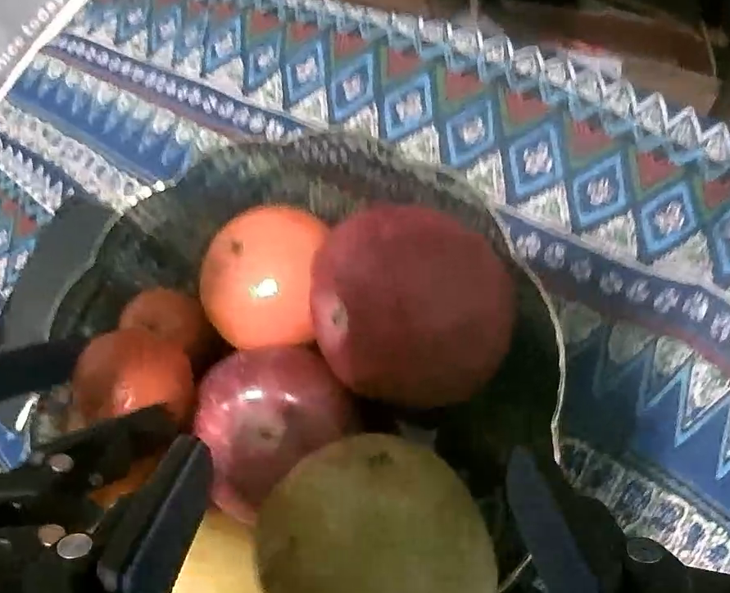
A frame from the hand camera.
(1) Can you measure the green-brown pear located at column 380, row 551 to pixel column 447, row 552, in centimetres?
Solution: roughly 1.6 cm
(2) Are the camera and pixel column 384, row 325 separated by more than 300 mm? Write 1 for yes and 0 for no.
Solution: 0
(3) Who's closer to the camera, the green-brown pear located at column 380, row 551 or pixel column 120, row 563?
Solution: pixel column 120, row 563
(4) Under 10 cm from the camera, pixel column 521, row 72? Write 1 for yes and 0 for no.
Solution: 0
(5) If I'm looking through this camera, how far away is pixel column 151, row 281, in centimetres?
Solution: roughly 26.9 cm
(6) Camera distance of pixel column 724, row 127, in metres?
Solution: roughly 0.195 m
